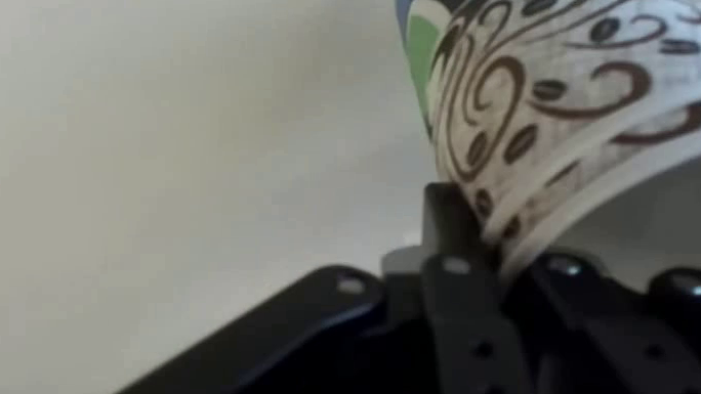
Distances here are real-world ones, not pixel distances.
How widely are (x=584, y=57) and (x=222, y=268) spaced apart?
21.7cm

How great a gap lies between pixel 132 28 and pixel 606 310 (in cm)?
18.7

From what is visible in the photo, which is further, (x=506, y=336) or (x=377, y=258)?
(x=377, y=258)

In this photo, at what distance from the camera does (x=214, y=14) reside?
0.247 m

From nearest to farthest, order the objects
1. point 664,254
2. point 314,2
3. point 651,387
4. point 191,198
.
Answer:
point 651,387, point 664,254, point 314,2, point 191,198

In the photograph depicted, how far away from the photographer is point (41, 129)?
264mm

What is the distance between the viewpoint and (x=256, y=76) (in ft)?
0.872

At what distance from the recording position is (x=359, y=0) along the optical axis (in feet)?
0.833

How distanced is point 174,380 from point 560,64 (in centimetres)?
9.1

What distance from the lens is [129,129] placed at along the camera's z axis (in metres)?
0.271

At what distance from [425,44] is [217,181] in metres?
0.133

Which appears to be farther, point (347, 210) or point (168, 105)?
point (347, 210)

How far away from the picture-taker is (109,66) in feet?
0.827

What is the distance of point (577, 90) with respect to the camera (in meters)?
0.136

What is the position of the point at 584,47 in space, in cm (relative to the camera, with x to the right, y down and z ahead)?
(4.4, -2.8, 14.2)

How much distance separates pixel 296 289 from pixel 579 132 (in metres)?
0.055

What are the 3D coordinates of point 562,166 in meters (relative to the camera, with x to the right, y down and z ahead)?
(0.036, -0.005, 0.128)

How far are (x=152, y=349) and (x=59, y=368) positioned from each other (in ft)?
0.142

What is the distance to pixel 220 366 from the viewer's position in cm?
10.0

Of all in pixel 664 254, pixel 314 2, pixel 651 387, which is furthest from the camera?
pixel 314 2

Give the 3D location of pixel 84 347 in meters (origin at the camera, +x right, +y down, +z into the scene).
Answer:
(-0.121, 0.068, 0.342)

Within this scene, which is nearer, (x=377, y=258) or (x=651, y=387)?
(x=651, y=387)

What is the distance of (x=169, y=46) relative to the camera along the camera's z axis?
25.2cm
